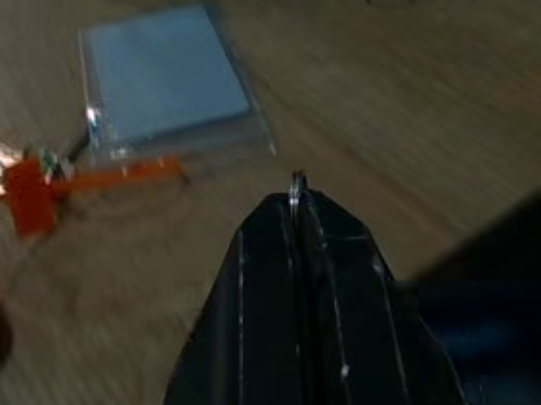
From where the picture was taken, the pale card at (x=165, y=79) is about 11.6in away.
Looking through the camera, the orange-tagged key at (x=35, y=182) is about 9.8in away.
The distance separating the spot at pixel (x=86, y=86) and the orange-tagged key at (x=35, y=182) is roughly 2.5in.
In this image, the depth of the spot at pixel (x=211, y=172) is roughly 10.1in.
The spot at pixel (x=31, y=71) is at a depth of 12.2in.
